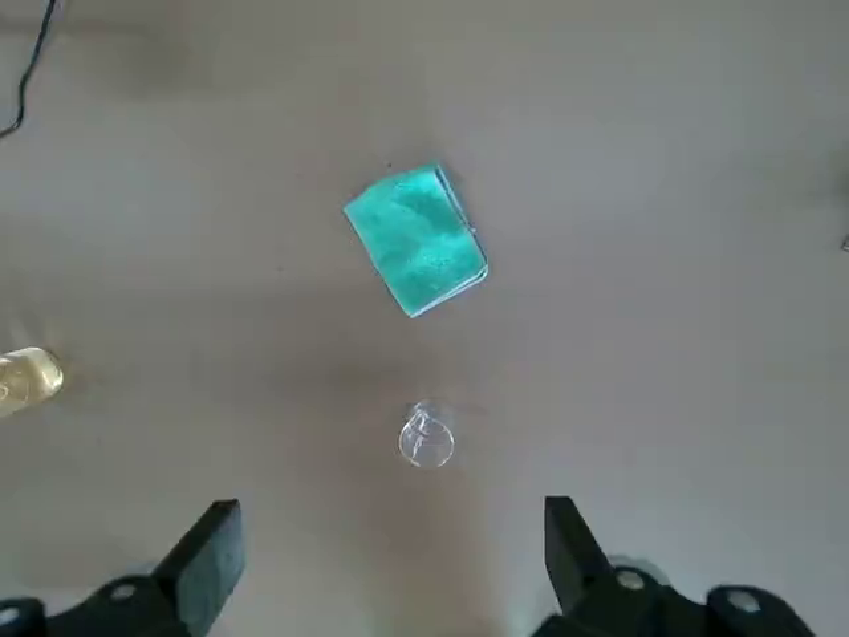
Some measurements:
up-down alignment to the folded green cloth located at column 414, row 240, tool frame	Up by 0.094 meters
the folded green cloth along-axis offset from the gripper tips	0.431 meters
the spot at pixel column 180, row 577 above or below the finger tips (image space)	Below
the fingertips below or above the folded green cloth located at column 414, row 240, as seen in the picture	Below
